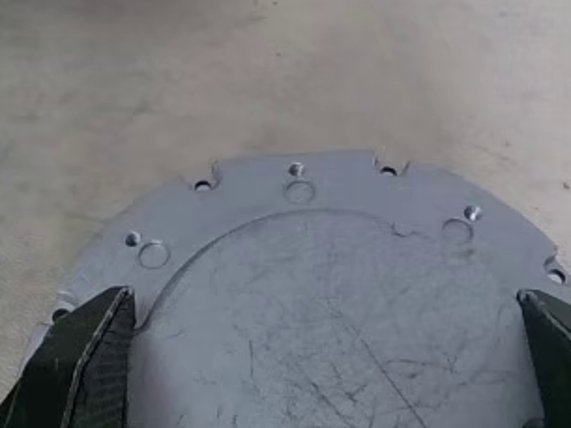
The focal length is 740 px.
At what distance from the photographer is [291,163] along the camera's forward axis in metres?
0.127

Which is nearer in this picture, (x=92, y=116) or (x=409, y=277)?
(x=409, y=277)

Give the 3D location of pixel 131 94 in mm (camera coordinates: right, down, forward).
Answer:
(-38, -30, 181)

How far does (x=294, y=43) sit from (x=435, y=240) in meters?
0.098

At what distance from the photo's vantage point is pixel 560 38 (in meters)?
0.207

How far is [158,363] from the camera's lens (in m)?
0.102

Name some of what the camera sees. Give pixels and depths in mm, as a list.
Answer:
- grey metal disc (307, 376): 100 mm

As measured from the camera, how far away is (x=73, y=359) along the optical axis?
8.3cm

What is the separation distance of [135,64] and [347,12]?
62mm

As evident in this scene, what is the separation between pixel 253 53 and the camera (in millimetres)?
194

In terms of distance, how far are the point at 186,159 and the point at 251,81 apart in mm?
31

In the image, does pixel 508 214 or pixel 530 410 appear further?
pixel 508 214

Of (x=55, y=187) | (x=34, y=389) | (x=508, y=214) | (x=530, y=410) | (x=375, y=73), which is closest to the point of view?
(x=34, y=389)

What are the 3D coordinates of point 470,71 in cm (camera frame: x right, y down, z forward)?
(4.8, -3.7, 19.6)

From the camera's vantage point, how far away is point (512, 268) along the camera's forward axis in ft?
0.373

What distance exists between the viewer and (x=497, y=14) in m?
0.212

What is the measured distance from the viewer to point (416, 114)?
7.25 inches
